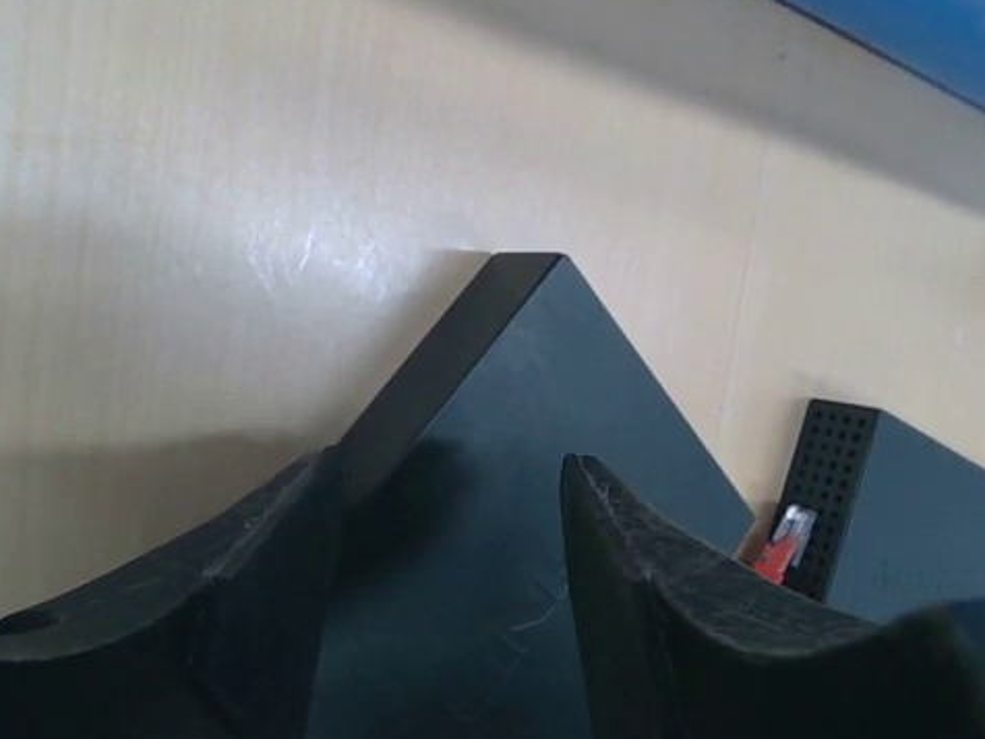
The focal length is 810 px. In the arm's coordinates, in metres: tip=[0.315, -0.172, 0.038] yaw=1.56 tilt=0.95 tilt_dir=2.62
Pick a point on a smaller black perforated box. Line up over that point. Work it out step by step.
Smaller black perforated box: at (917, 526)
Going straight down, the gripper lands at: (439, 467)
Gap right in the picture ≈ 0.189 m
Gap up in the picture ≈ -0.045 m
Picture right, in the arm's axes = (cos(yaw), sin(yaw)) = (cos(1.56), sin(1.56)) = (0.011, 1.000)
Picture up, in the arm's axes = (-sin(yaw), cos(yaw)) = (-1.000, 0.011)
Move = gap right × picture right + gap up × picture up = 0.189 × (0.011, 1.000) + (-0.045) × (-1.000, 0.011) = (0.047, 0.189) m
New position = tip + move = (0.315, -0.172) + (0.047, 0.189) = (0.362, 0.017) m
Distance to move = √(0.047² + 0.189²) = 0.195 m
Lined up already (within 0.02 m)? 0.195 ≥ 0.02, so no
